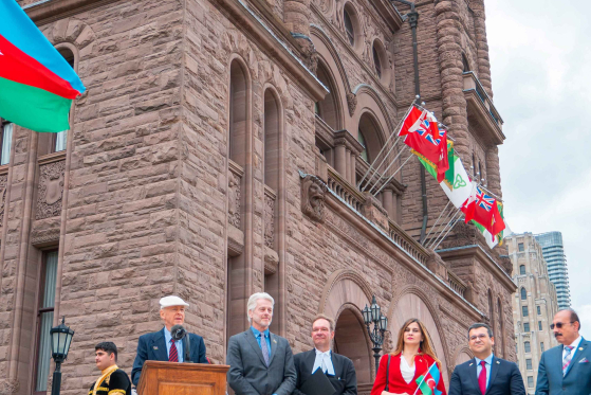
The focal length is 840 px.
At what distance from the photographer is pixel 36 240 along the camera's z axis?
14828 mm

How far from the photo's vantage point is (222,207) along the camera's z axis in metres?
14.8

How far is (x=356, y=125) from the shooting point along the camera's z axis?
2663cm

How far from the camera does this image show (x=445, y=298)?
89.0 feet

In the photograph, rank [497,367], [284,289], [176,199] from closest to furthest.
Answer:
[497,367], [176,199], [284,289]

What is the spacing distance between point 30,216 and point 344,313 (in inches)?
355

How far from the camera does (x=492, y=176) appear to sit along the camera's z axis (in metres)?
36.9

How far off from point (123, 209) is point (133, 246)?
0.74 meters

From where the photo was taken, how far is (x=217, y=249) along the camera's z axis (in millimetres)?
14368

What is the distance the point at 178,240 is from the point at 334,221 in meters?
6.77

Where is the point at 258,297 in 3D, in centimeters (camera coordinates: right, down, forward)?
(-35, 93, 786)

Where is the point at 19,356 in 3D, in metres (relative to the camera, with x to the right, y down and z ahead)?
(-4.71, 2.70, 14.12)

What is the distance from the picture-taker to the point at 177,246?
13.2 metres

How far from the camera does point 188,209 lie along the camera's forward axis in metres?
13.8

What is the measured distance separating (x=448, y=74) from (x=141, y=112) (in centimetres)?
2002

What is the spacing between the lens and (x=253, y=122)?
1649cm

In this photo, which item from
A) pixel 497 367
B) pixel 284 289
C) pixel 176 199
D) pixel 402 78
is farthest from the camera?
pixel 402 78

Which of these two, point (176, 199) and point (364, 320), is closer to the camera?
point (176, 199)

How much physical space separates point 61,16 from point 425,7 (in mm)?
20654

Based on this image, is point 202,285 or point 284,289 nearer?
point 202,285

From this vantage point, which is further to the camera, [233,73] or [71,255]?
[233,73]

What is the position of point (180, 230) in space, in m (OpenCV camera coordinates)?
(-1.85, 0.53, 13.39)

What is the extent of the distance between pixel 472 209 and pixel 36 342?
14.4 metres
